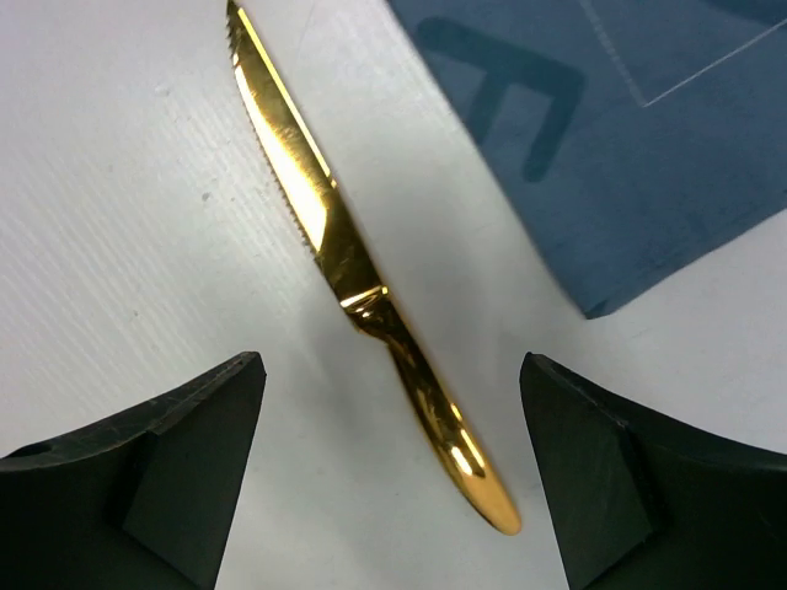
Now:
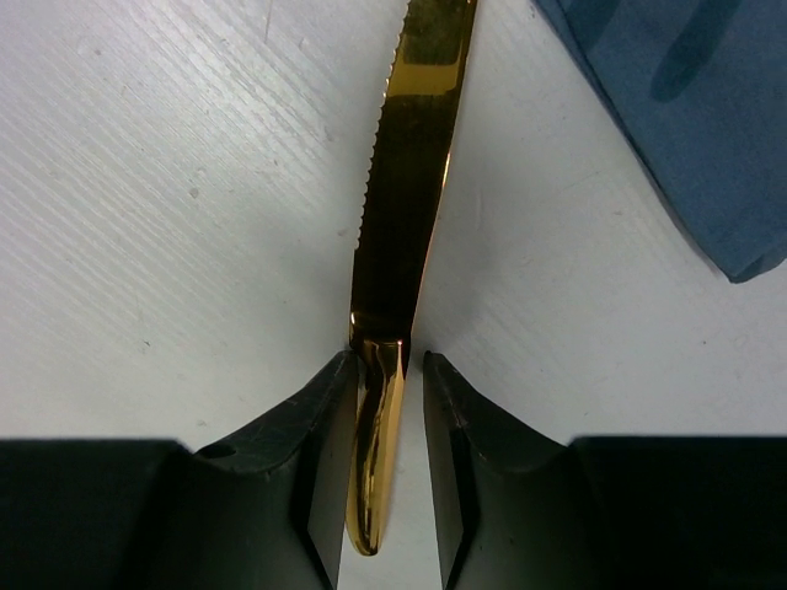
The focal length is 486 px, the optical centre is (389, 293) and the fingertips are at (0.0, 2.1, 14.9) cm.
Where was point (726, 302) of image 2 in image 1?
[585, 336]
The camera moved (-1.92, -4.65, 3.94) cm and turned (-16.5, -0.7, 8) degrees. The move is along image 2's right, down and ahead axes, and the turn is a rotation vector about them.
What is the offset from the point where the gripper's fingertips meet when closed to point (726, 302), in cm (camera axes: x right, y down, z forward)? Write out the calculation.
Match in image 1: (585, 336)
Lens distortion: small
Corrected for the turn = (585, 336) rotated by (16.5, 0.7, -8) degrees = (591, 166)
Parallax in y = 166 − 302 = -136 px
Pixels from centre = 166 − 293 = -127 px
Depth = (focal length × move down − pixels from centre × move ahead) ÷ parallax = (486 × (-4.65) − (-127) × 3.94) ÷ (-136) = (-2259.9 − (-500.38)) ÷ (-136) = -1759.52 ÷ (-136) = 12.9 cm
Right of the camera ≈ 9.1 cm
Down from the camera ≈ 0.3 cm
Offset = (right, down, depth) − fingertips = (9.1, 0.3, 12.9) − (0.0, 2.1, 14.9) = (9.1, -1.8, -2.0) cm
Between the fingers? no
